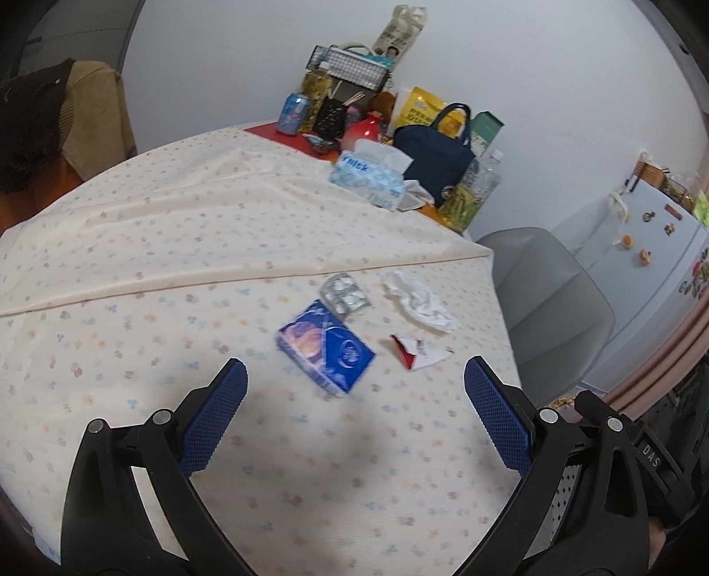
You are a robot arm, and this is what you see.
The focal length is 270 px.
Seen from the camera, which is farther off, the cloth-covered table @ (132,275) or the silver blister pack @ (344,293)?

The silver blister pack

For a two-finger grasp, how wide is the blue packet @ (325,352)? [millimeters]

70 mm

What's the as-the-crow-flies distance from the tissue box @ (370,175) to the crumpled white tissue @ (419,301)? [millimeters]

272 mm

